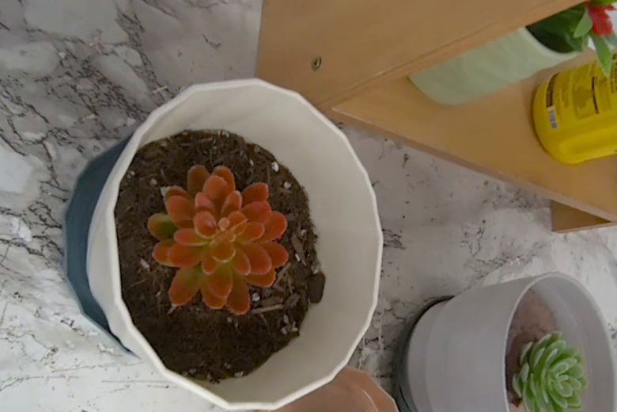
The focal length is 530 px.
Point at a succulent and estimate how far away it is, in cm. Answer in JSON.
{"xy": [220, 229], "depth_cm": 24.4}
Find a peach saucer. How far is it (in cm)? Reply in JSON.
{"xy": [351, 398], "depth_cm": 39.2}
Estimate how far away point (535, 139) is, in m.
0.45
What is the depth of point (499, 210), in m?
0.53
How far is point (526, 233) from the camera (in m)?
0.55
